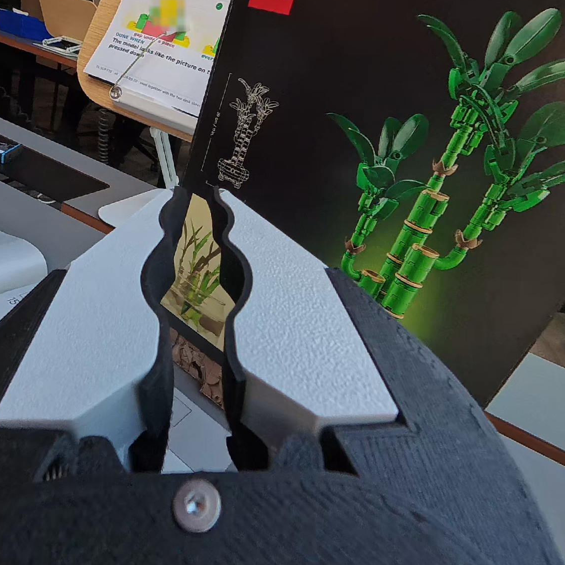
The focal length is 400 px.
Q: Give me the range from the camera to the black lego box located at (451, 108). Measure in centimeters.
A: 18
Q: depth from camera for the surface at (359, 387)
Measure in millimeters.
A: 76
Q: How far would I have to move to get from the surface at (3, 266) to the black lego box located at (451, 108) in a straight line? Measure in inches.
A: 12
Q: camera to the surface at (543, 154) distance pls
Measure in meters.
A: 0.17
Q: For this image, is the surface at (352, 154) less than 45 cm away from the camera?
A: yes
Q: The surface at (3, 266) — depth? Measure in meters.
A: 0.27
